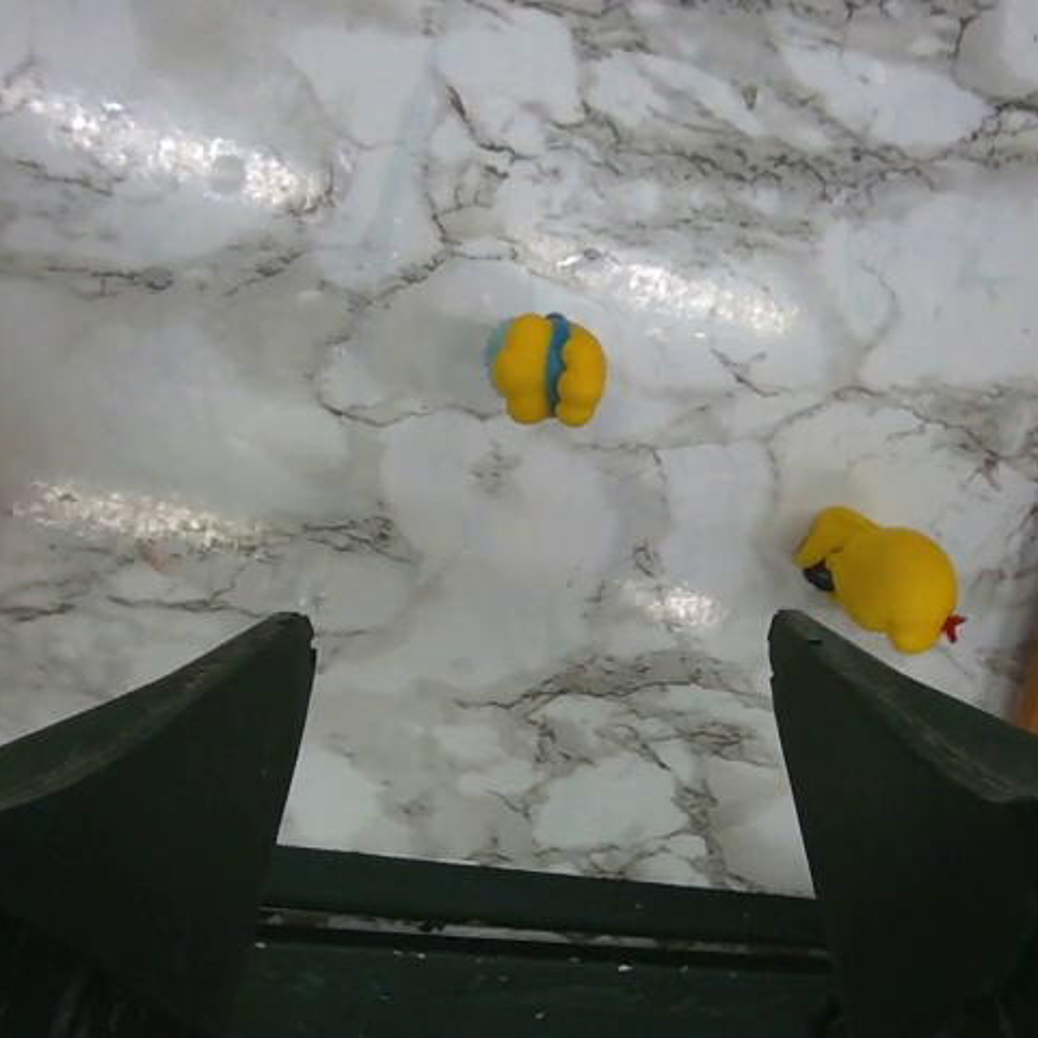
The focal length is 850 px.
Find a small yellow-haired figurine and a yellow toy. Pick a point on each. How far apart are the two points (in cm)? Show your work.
Small yellow-haired figurine: at (546, 362), depth: about 22.0 cm
Yellow toy: at (892, 578), depth: about 26.2 cm
Gap across the image: about 12.1 cm
Depth gap = 26.2 - 22.0 = 4.2 cm
Straight-line distance = sqrt(gap across the image^2 + depth gap^2) = sqrt(12.1^2 + 4.2^2) = 12.8 cm
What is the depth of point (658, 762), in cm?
31.3
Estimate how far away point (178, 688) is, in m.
0.108
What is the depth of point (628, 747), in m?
0.309
